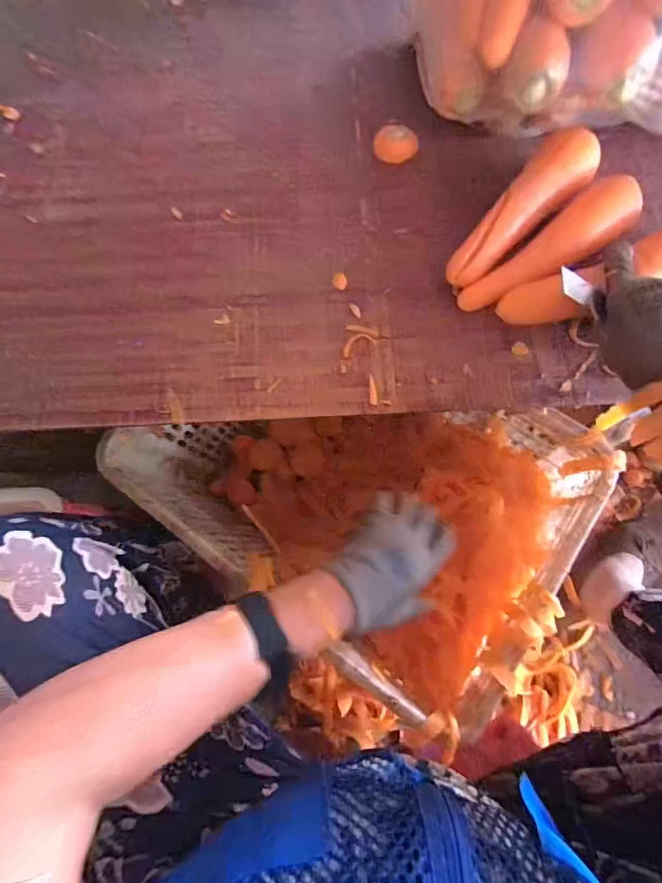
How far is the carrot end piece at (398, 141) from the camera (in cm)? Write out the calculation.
Opposite edges: (372, 144), (418, 144)
Actual size ~ 5.5 cm
Size in the image = 418 - 372 = 46 px
Focal length ~ 430 px
Distance = focal length * actual size / size in the image = 430 * 5.5 / 46 = 51.4 cm
